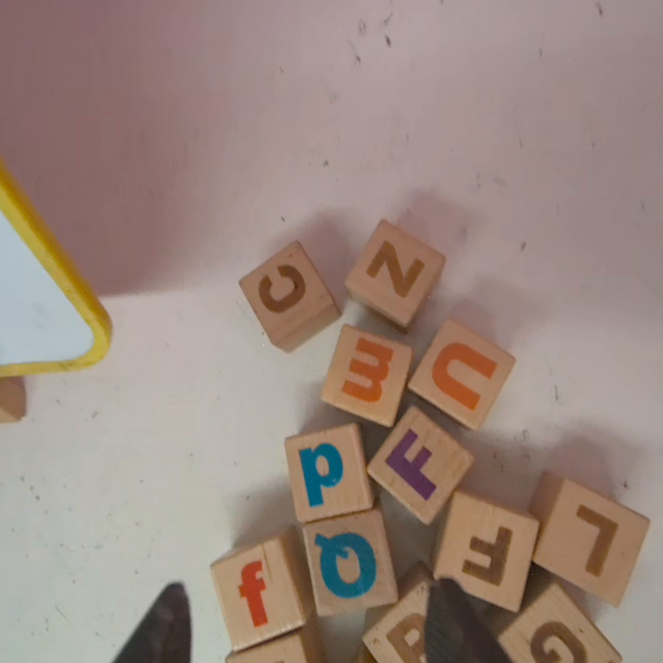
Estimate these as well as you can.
the depth at the small light-wood cube at (465,369)? Reply in plain English. Answer: The depth is 0.208 metres.
please estimate depth for the light-wood letter block at (288,297)
Reply in plain English. Answer: 0.229 metres from the camera.
To grasp the light-wood letter block at (288,297), what opening width is needed? Reply in plain English. Answer: 0.030 metres, roughly.
How wide is the small light-wood cube at (465,369) from the gripper's point of view? Reply in plain English. Answer: That'd be about 0.029 metres.
How far does the small light-wood cube at (465,369) sit from the light-wood letter block at (288,297)? Reply in plain English. Answer: It's about 0.075 metres.
